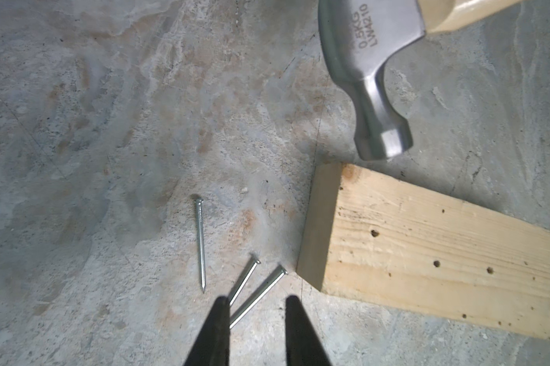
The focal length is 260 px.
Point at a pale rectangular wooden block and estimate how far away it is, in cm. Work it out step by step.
Pixel: (400, 245)
Edges: (423, 312), (447, 196)
Size in pixels = √((447 − 423)² + (312 − 196)²) = 118 px
Physical size ≈ 7.7 cm
Distance from the camera = focal length × physical size ÷ size in pixels = 260 × 7.7 ÷ 118 = 17.0 cm
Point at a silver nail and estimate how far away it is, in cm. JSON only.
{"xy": [197, 200], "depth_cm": 17.9}
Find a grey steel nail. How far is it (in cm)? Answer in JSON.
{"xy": [280, 271], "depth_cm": 18.9}
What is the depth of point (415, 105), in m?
0.240
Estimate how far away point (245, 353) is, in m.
0.180
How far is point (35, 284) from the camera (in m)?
0.156
